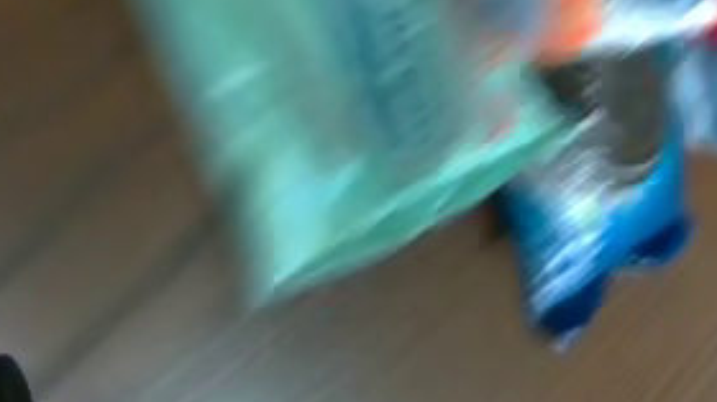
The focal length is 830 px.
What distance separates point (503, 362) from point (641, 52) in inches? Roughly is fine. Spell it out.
four inches
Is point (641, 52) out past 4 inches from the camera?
yes
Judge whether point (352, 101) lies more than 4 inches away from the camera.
yes
